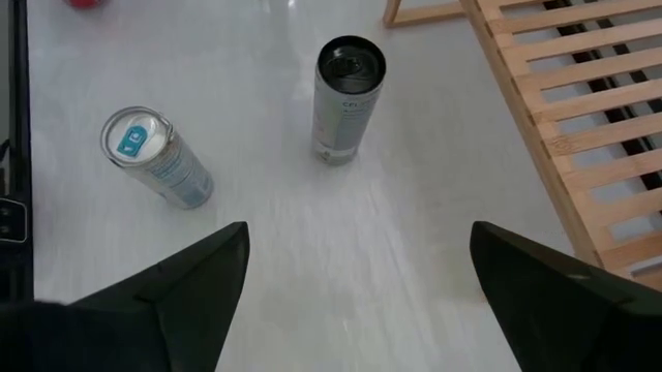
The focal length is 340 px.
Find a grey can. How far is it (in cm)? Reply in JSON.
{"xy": [143, 146], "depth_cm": 25.7}
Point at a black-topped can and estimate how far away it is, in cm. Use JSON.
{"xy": [350, 71], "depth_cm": 26.7}
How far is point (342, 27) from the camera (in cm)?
46.7
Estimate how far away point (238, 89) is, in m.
0.427
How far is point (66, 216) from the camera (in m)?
0.368
